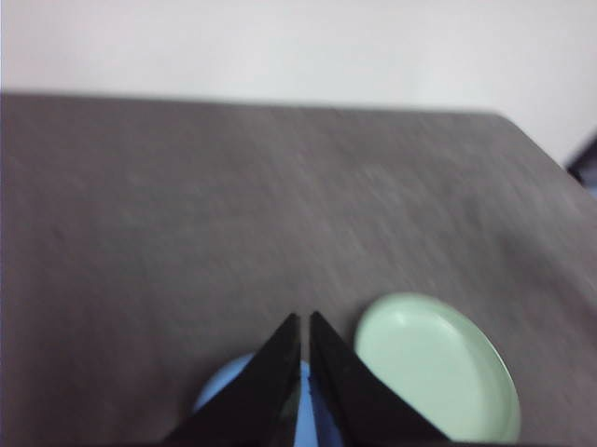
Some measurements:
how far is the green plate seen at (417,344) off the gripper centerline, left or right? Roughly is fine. It's 0.14 metres to the right.
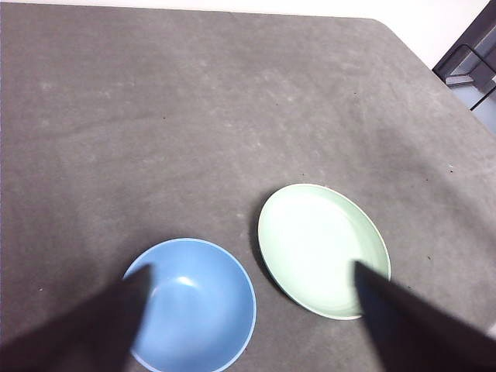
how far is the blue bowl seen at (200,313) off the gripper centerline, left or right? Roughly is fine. It's 0.06 metres to the left.
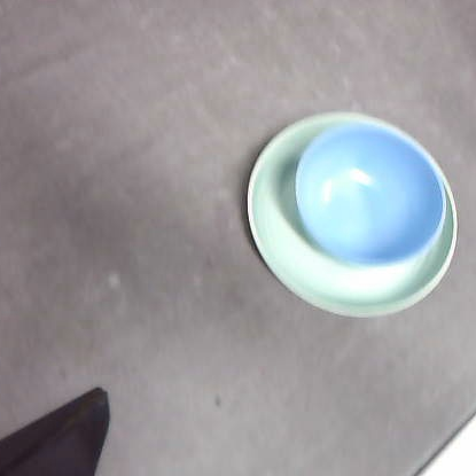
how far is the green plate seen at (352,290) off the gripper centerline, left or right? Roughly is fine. It's 0.04 metres to the right.
